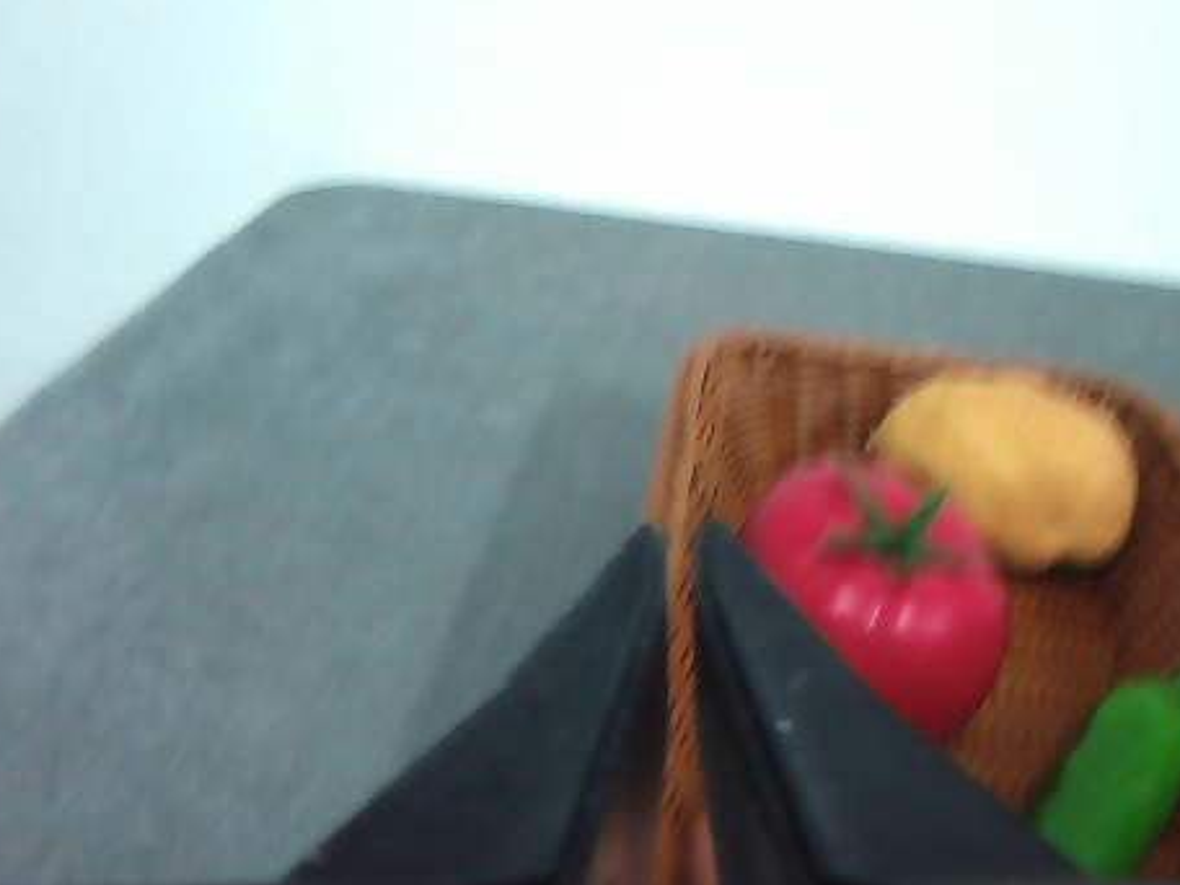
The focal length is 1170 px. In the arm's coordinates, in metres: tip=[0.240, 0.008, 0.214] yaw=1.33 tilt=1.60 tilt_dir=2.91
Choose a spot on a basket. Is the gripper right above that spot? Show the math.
Basket: at (728, 433)
Going straight down, the gripper lands: below the image
Error right in the image ≈ 0.028 m
Error up in the image ≈ 0.308 m
Image right, in the arm's axes = (cos(yaw), sin(yaw)) = (cos(1.33), sin(1.33)) = (0.238, 0.971)
Image up, in the arm's axes = (-sin(yaw), cos(yaw)) = (-0.971, 0.238)
Move = error right × image right + error up × image up = 0.028 × (0.238, 0.971) + 0.308 × (-0.971, 0.238) = (-0.292, 0.100) m
Target = tip + move = (0.240, 0.008) + (-0.292, 0.100) = (-0.052, 0.108) m
Distance to move = √((-0.292)² + 0.100²) = 0.309 m
Lined up (within 0.02 m)? 0.309 ≥ 0.02, so no
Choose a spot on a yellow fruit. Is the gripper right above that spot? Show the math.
Yellow fruit: at (1013, 469)
Going straight down, the gripper lands: below the image
Error right in the image ≈ 0.126 m
Error up in the image ≈ 0.264 m
Image right, in the arm's axes = (cos(yaw), sin(yaw)) = (cos(1.33), sin(1.33)) = (0.238, 0.971)
Image up, in the arm's axes = (-sin(yaw), cos(yaw)) = (-0.971, 0.238)
Move = error right × image right + error up × image up = 0.126 × (0.238, 0.971) + 0.264 × (-0.971, 0.238) = (-0.226, 0.185) m
Target = tip + move = (0.240, 0.008) + (-0.226, 0.185) = (0.014, 0.193) m
Distance to move = √((-0.226)² + 0.185²) = 0.292 m
Lined up (within 0.02 m)? 0.292 ≥ 0.02, so no
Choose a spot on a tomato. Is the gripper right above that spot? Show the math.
Tomato: at (883, 588)
Going straight down, the gripper lands: below the image
Error right in the image ≈ 0.064 m
Error up in the image ≈ 0.171 m
Image right, in the arm's axes = (cos(yaw), sin(yaw)) = (cos(1.33), sin(1.33)) = (0.238, 0.971)
Image up, in the arm's axes = (-sin(yaw), cos(yaw)) = (-0.971, 0.238)
Move = error right × image right + error up × image up = 0.064 × (0.238, 0.971) + 0.171 × (-0.971, 0.238) = (-0.151, 0.103) m
Target = tip + move = (0.240, 0.008) + (-0.151, 0.103) = (0.089, 0.111) m
Distance to move = √((-0.151)² + 0.103²) = 0.183 m
Lined up (within 0.02 m)? 0.183 ≥ 0.02, so no
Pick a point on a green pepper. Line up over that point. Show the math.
Green pepper: at (1121, 775)
Going straight down, the gripper lands: below the image
Error right in the image ≈ 0.130 m
Error up in the image ≈ 0.149 m
Image right, in the arm's axes = (cos(yaw), sin(yaw)) = (cos(1.33), sin(1.33)) = (0.238, 0.971)
Image up, in the arm's axes = (-sin(yaw), cos(yaw)) = (-0.971, 0.238)
Move = error right × image right + error up × image up = 0.130 × (0.238, 0.971) + 0.149 × (-0.971, 0.238) = (-0.114, 0.162) m
Target = tip + move = (0.240, 0.008) + (-0.114, 0.162) = (0.126, 0.170) m
Distance to move = √((-0.114)² + 0.162²) = 0.198 m
Lined up to begin with (within 0.02 m)? 0.198 ≥ 0.02, so no
